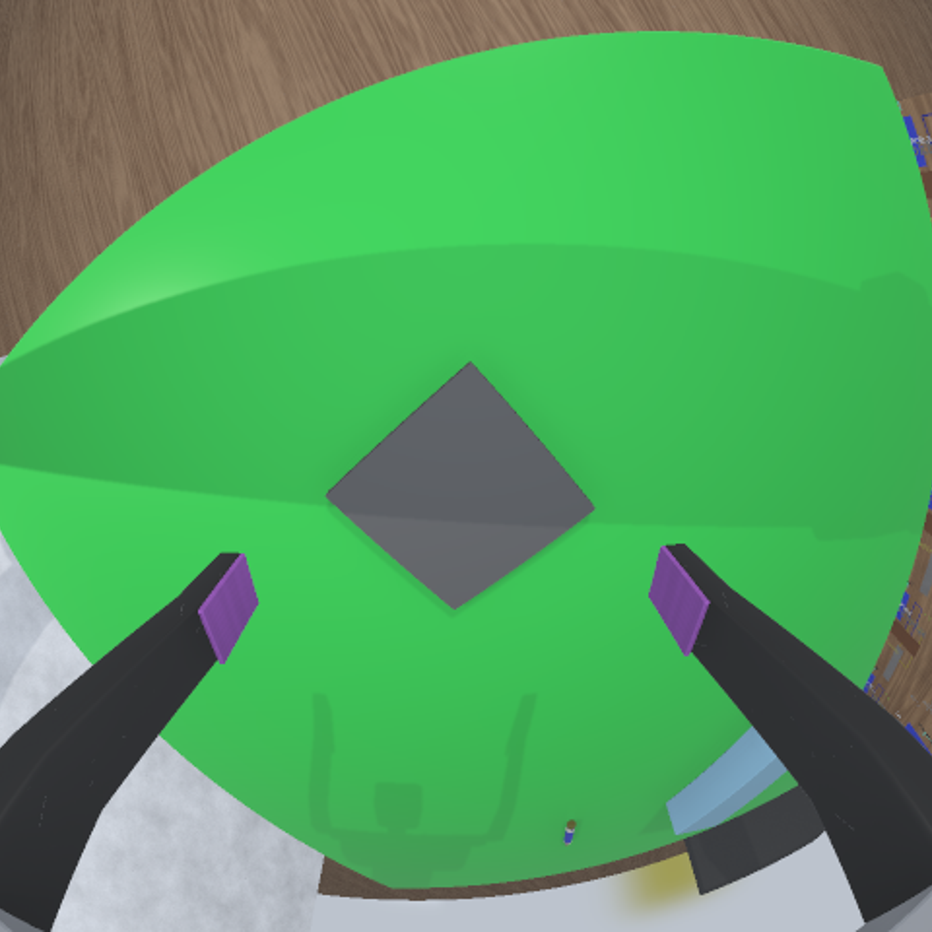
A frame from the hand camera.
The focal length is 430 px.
How far is the block at (725,785) from my fingertips? A rough figure will do.
402 mm
Distance and direction, both horizontal and vertical, from the gripper's aim to the surface at (468,197)? A rough figure will do.
right by 6 mm and up by 110 mm
Is the closest approach of the TCP's axis to the surface at (587,474) within 45 mm?
no
Which is more near to the fingers, the tile at (461,490) or the surface at (548,131)?
the tile at (461,490)
